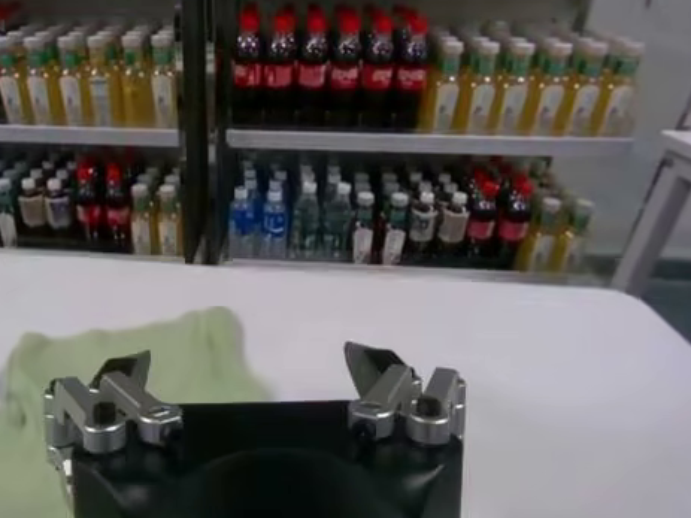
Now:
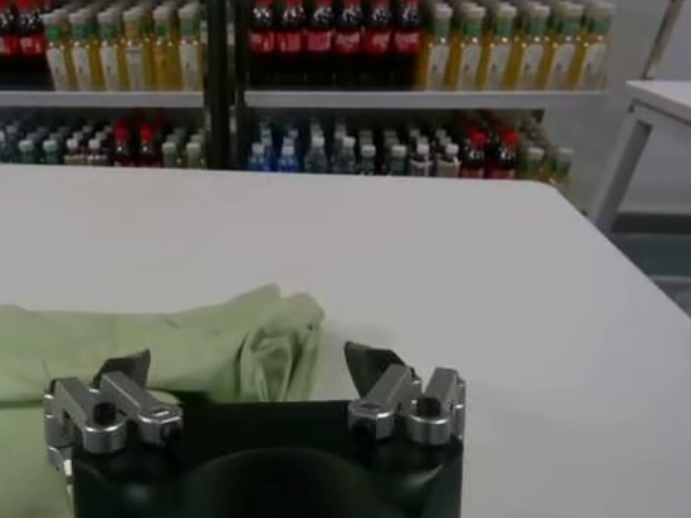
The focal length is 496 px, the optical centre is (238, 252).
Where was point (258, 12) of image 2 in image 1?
[243, 41]
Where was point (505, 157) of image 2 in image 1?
[517, 208]
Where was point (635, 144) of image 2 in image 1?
[673, 202]
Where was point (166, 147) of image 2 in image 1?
[136, 189]
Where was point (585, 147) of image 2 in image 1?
[605, 198]
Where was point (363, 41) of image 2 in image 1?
[362, 76]
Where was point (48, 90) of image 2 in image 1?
[0, 123]
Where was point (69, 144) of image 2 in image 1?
[24, 183]
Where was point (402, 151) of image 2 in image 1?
[403, 199]
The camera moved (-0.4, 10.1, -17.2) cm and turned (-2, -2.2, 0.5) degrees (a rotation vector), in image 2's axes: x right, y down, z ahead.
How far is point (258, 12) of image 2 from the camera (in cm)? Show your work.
Match in image 1: (243, 41)
Lens distortion: small
With the camera's turn undone = (243, 41) rotated by (2, 2.2, -0.5) degrees = (260, 20)
Shift in y = 20 - 12 = 8 px, too small to triangulate
Depth ≈ 121.0 cm
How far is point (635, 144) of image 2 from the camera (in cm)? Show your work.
Match in image 1: (673, 202)
Lens distortion: small
With the camera's turn undone = (673, 202) rotated by (2, 2.2, -0.5) degrees = (709, 178)
Shift in x = 709 - 635 = 74 px
Pixels from centre = 709 - 238 = 471 px
Depth = (focal length * move right - pixels from centre * move ahead) / shift = (496 * (-0.4) - 471 * (-17.2)) / 74 = (-198.4 - (-8101.2)) / 74 = 7902.8 / 74 = 106.8 cm
